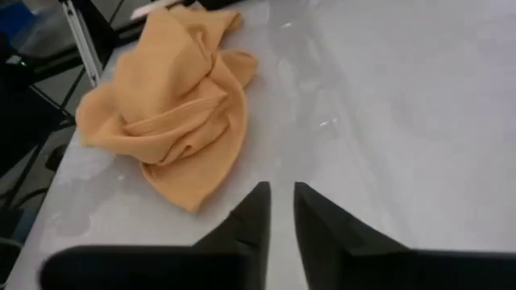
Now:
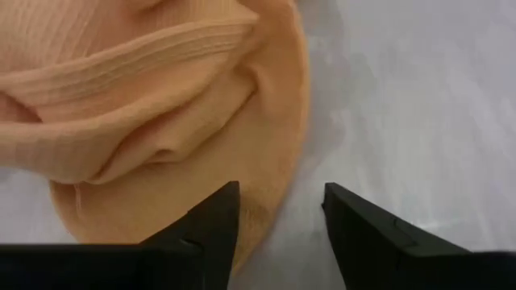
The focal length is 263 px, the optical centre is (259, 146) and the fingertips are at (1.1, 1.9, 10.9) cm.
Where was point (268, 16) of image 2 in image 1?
[231, 92]
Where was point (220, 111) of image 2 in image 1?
[213, 133]
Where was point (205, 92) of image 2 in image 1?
[205, 123]
